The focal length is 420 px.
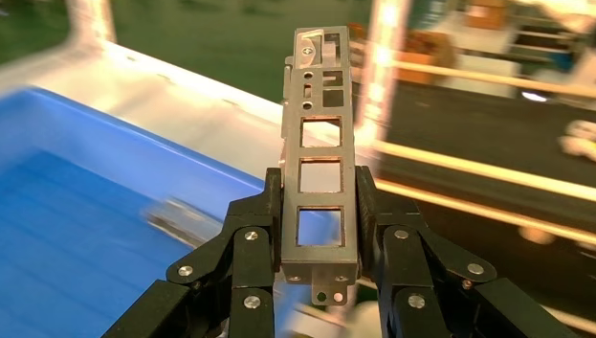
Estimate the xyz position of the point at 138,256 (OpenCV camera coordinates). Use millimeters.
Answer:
(-144, 79, 370)

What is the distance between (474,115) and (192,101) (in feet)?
3.776

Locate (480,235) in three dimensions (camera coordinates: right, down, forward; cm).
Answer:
(68.3, 24.8, 155.4)

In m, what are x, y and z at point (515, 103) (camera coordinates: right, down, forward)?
(0.826, -0.247, 1.592)

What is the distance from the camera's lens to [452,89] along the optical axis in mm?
1707

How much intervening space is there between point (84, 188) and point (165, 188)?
0.270 feet

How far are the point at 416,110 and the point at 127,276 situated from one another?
1.316 meters

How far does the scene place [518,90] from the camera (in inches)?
67.70

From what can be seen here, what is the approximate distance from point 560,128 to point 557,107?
208 millimetres

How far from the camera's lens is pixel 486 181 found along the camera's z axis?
1.053 metres

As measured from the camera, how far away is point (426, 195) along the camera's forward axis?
1.105 m

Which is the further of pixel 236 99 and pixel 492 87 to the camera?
pixel 492 87

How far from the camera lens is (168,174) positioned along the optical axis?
42.2cm

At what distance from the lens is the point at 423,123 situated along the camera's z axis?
55.79 inches

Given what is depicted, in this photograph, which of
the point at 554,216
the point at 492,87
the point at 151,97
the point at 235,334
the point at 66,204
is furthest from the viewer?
the point at 492,87

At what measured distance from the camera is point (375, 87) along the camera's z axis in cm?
57.4

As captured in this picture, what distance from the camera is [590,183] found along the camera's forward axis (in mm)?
1110

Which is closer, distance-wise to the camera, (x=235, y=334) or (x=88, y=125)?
(x=235, y=334)

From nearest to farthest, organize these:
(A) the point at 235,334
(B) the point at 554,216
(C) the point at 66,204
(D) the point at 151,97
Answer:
(A) the point at 235,334 → (C) the point at 66,204 → (D) the point at 151,97 → (B) the point at 554,216

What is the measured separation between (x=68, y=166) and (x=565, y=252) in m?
1.671

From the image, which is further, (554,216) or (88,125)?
(554,216)

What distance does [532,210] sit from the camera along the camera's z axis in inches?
40.17

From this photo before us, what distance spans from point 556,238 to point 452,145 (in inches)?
26.55
